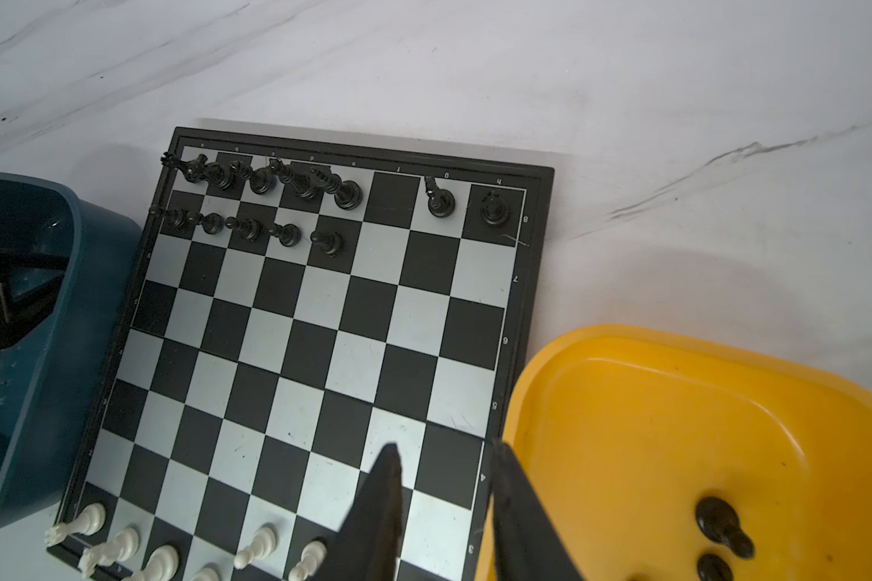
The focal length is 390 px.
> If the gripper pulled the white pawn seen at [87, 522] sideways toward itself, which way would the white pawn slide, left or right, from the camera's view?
right
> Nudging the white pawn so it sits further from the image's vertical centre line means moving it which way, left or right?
left
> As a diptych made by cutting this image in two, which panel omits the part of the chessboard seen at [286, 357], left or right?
right
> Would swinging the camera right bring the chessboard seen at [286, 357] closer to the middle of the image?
no
